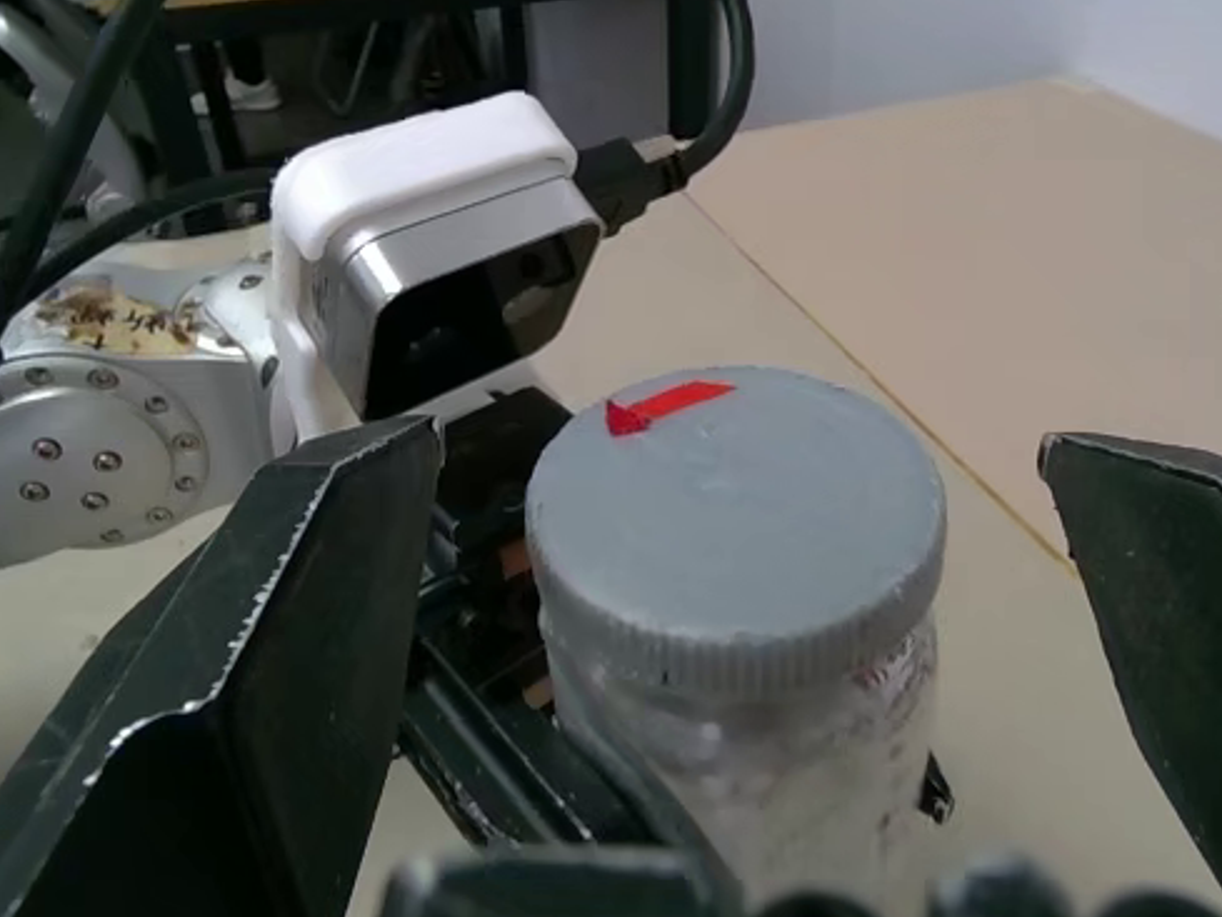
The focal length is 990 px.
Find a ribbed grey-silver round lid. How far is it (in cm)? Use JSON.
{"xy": [743, 548], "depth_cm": 10.2}
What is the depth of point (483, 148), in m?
0.143
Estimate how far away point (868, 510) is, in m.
0.102
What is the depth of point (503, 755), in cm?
12.3
